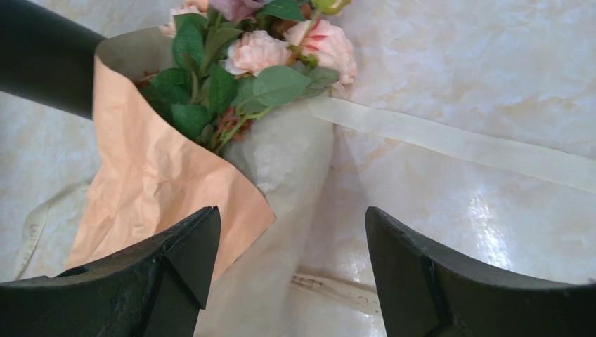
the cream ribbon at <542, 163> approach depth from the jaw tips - 0.07 metres
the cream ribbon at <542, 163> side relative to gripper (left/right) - Right
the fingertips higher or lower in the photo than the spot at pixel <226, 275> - Higher
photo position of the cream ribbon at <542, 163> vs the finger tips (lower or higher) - Higher
